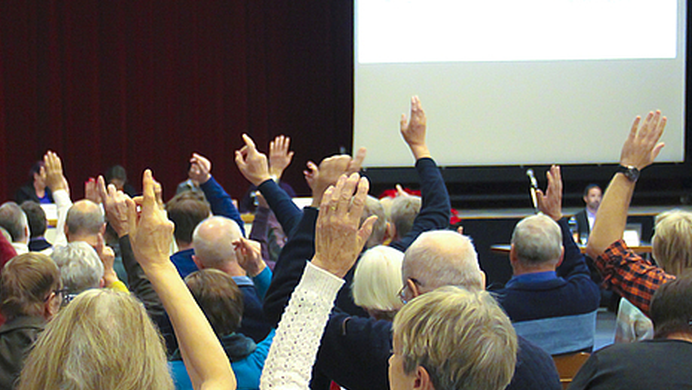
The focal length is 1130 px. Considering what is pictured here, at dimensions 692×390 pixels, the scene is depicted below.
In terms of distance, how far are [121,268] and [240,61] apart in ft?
24.8

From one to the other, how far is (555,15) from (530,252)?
7.56 meters

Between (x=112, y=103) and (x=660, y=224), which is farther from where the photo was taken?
(x=112, y=103)

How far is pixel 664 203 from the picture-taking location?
12.5 metres

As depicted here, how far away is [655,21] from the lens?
35.3 feet

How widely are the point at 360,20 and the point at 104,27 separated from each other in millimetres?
3323

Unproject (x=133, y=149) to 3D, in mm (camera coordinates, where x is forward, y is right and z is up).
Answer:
(12475, -2377, 507)

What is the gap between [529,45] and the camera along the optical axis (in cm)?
1077

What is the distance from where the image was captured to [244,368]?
3.04m

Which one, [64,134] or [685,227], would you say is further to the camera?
[64,134]

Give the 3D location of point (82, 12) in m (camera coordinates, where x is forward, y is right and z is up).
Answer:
(12.23, -2.90, 2.01)

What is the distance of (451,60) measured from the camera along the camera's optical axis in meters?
10.7

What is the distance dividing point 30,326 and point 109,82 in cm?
976

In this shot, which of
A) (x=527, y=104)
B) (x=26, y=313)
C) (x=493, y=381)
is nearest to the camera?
(x=493, y=381)

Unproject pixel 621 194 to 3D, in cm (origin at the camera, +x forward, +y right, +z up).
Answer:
(372, 88, 0)

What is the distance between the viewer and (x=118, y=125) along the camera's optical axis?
1242 centimetres

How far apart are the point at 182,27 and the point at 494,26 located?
3.68 m

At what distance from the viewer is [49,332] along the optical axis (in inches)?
62.3

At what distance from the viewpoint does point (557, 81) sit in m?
10.9

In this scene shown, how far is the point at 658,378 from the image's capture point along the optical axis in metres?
2.54

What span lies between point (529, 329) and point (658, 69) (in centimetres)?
801

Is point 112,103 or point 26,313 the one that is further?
point 112,103

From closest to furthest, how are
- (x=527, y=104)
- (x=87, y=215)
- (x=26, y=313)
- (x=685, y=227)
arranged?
1. (x=26, y=313)
2. (x=685, y=227)
3. (x=87, y=215)
4. (x=527, y=104)
